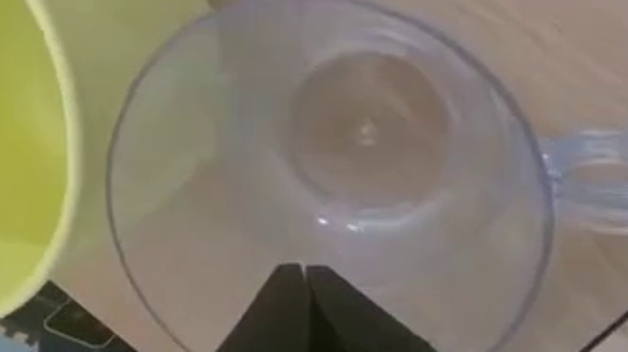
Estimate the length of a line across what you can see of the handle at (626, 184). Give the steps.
True size ≈ 2.9 cm
Endpoints: (626, 130), (626, 234)
Apparent size = 234 − 130 = 104 px
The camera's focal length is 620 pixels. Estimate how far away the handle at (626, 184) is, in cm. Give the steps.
Depth = focal length × true size ÷ apparent size = 620 × 2.9 ÷ 104 = 17.3 cm
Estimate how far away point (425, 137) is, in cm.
17.6
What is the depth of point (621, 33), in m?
0.15
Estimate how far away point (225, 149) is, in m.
0.20
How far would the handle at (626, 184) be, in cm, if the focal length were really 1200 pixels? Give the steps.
Depth = focal length × true size ÷ apparent size = 1200 × 2.9 ÷ 104 = 33.5 cm
